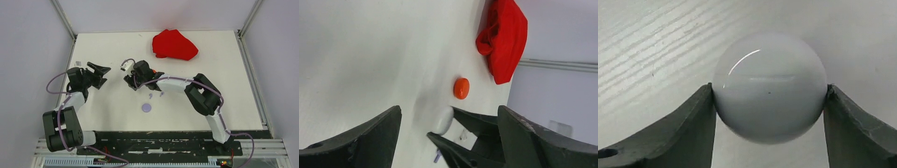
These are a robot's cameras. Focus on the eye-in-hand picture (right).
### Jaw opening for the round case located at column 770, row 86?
Approximately 4.8 centimetres

